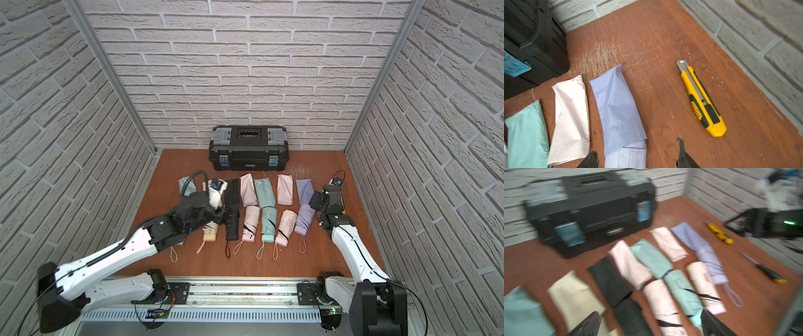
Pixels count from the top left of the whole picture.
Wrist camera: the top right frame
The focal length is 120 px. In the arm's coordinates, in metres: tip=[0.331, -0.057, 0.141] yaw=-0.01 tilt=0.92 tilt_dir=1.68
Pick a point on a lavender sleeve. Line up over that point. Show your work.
Lavender sleeve: pixel (616, 106)
Where the gripper would land: (651, 154)
Gap right in the picture ≈ -0.061 m
Gap up in the picture ≈ 0.076 m
Picture right, in the arm's axes = (cos(yaw), sin(yaw)) = (cos(-0.01), sin(-0.01)) = (1.000, -0.010)
Picture up, in the arm's axes = (-sin(yaw), cos(yaw)) = (0.010, 1.000)
Move = gap right × picture right + gap up × picture up = -0.061 × (1.000, -0.010) + 0.076 × (0.010, 1.000) = (-0.060, 0.077) m
Target = tip + move = (0.331, -0.057) + (-0.060, 0.077) = (0.271, 0.020) m
Distance to move = √((-0.060)² + 0.077²) = 0.098 m
Lined up already (within 0.02 m)? 0.098 ≥ 0.02, so no
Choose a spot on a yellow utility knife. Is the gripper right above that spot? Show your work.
Yellow utility knife: pixel (702, 100)
Where the gripper would land: (651, 154)
Gap right in the picture ≈ 0.103 m
Gap up in the picture ≈ 0.087 m
Picture right, in the arm's axes = (cos(yaw), sin(yaw)) = (cos(-0.01), sin(-0.01)) = (1.000, -0.010)
Picture up, in the arm's axes = (-sin(yaw), cos(yaw)) = (0.010, 1.000)
Move = gap right × picture right + gap up × picture up = 0.103 × (1.000, -0.010) + 0.087 × (0.010, 1.000) = (0.104, 0.086) m
Target = tip + move = (0.331, -0.057) + (0.104, 0.086) = (0.435, 0.029) m
Distance to move = √(0.104² + 0.086²) = 0.135 m
Lined up (within 0.02 m)? 0.135 ≥ 0.02, so no
